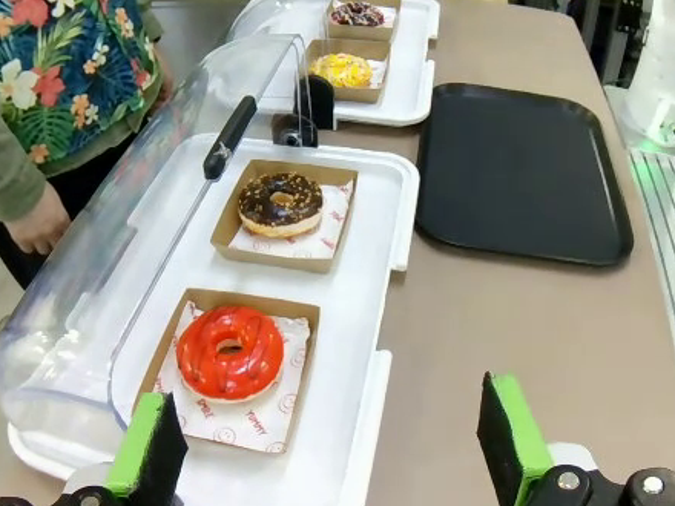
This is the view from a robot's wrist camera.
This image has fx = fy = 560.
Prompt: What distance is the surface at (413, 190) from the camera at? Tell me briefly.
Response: Its depth is about 62 cm.

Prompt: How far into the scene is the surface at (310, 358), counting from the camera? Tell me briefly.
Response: Around 48 cm.

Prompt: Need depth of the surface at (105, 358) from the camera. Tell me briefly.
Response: Its depth is about 29 cm.

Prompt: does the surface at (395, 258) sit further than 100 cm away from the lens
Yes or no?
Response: No.

